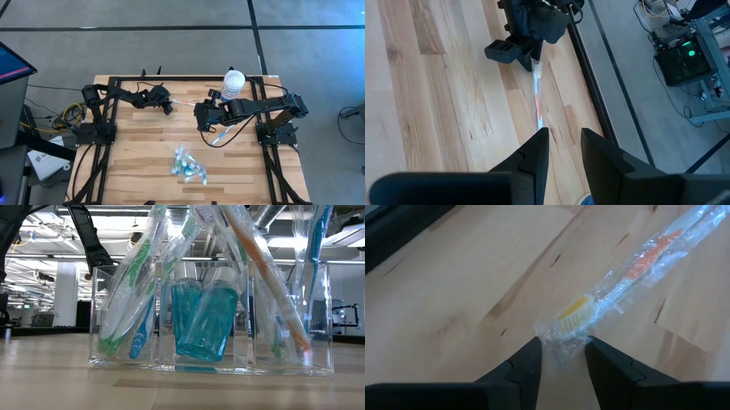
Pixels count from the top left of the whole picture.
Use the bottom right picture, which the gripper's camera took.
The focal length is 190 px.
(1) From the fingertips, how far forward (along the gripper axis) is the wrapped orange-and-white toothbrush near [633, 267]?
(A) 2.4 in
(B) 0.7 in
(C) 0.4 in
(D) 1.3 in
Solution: (D) 1.3 in
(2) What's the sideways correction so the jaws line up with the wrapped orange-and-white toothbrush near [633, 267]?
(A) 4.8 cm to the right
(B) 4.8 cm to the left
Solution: (A) 4.8 cm to the right
